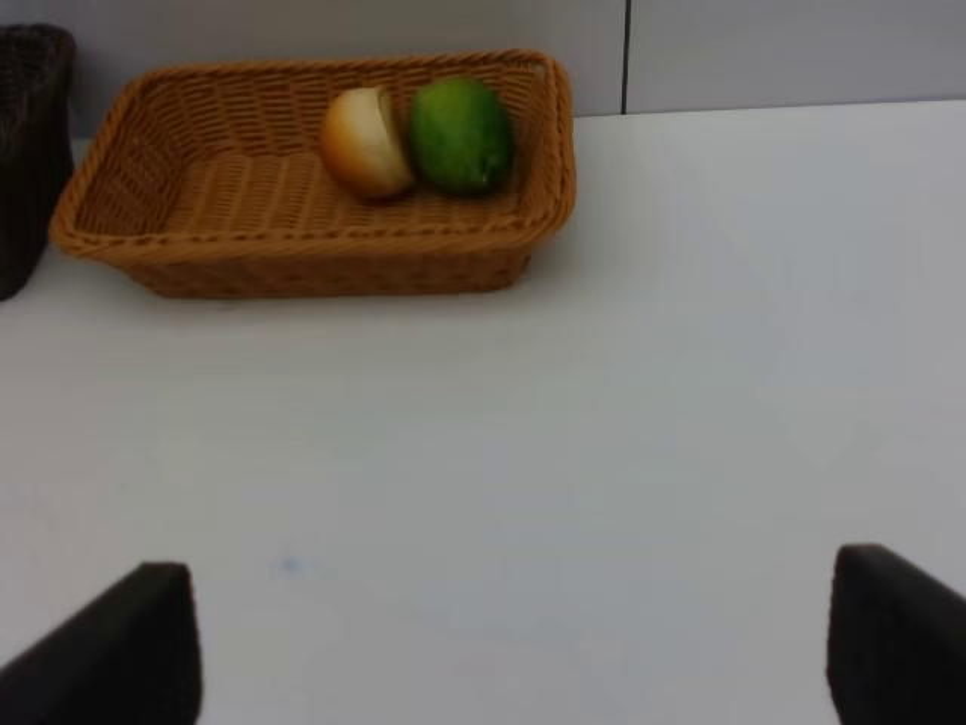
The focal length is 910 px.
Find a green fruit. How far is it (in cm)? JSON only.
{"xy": [461, 127], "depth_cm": 52.2}
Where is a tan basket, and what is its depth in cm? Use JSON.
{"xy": [203, 192], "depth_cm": 58.5}
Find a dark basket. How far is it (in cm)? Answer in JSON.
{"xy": [35, 52], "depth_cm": 56.6}
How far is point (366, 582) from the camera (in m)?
0.392
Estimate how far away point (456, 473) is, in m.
0.428
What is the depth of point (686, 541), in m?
0.394
